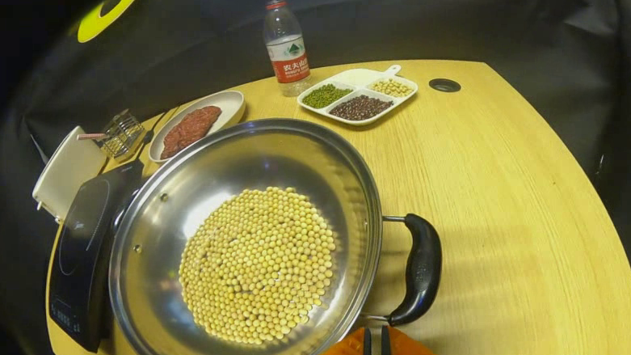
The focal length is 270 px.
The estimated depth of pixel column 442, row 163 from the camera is 25.6 cm.
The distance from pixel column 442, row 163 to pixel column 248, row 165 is 20.8 cm.
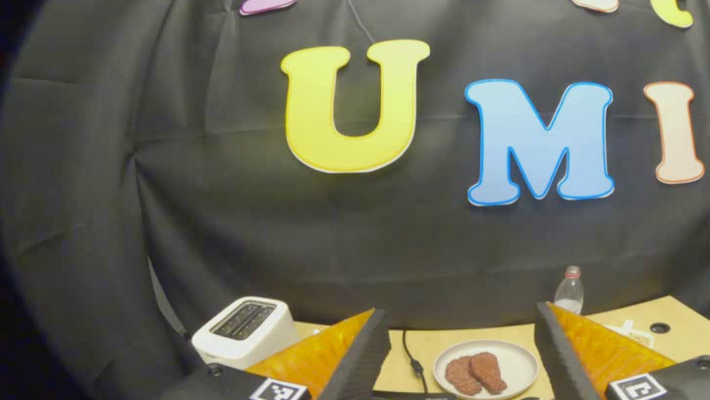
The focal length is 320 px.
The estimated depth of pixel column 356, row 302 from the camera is 74.0 cm.
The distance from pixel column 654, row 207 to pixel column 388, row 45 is 80.7 cm.
